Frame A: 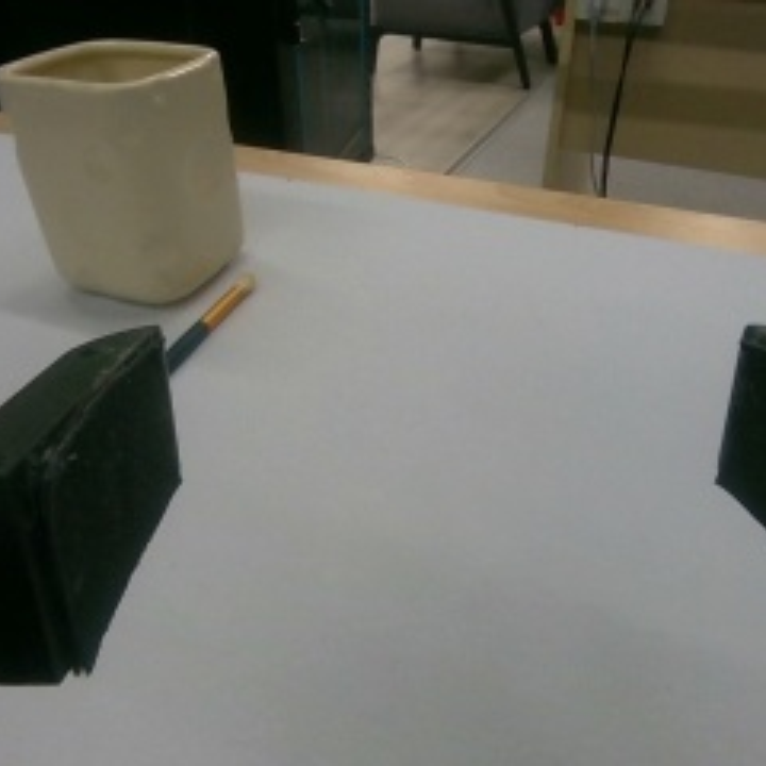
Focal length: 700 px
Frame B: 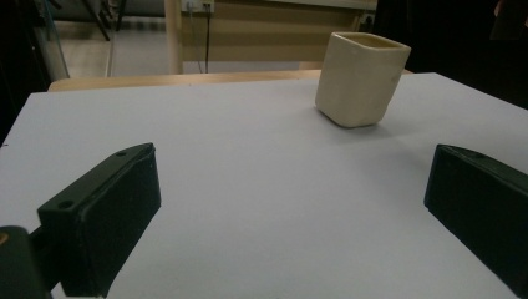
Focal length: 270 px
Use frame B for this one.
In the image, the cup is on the right.
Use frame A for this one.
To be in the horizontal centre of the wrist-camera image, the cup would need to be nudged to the right.
